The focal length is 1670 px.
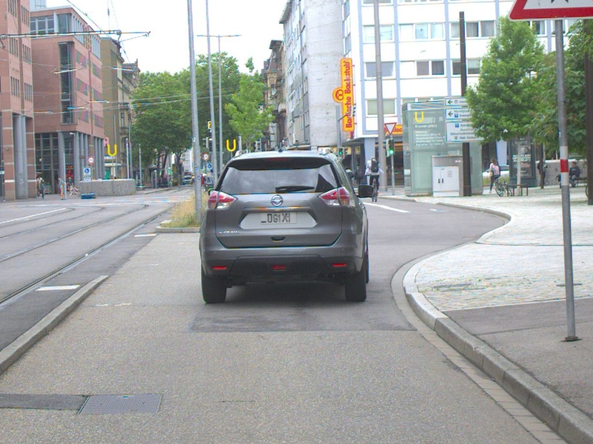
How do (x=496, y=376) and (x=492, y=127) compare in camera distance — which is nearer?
(x=496, y=376)

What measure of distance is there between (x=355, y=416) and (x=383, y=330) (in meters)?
5.41

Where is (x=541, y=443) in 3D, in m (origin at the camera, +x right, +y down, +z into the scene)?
(1.36, 1.22, 9.36)

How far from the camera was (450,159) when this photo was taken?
253ft

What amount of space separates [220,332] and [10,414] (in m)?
5.29

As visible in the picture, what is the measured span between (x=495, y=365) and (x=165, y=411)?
3.01 meters

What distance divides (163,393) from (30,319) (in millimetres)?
5442

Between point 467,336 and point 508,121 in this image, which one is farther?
point 508,121

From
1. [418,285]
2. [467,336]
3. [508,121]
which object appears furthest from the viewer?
[508,121]

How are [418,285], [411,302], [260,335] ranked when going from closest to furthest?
[260,335] → [411,302] → [418,285]

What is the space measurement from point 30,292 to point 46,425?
35.2 ft

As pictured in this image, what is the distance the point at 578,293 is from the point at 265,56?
175 ft

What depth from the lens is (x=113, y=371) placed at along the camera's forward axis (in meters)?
12.6

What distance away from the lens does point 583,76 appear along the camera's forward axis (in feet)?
171

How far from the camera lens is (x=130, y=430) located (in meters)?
9.83

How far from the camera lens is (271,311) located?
17.8m

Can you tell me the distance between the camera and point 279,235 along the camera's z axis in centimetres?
1731

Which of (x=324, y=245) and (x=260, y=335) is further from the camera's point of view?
(x=324, y=245)

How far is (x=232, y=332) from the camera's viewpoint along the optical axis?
15.6 meters

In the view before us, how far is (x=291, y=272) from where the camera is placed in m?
17.3

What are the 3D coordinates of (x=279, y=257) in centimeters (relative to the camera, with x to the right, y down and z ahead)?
(-17, 36, 1729)

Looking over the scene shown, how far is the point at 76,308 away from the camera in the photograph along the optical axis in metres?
17.4

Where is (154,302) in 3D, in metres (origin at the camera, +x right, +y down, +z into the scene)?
(-1.60, 0.91, 18.94)
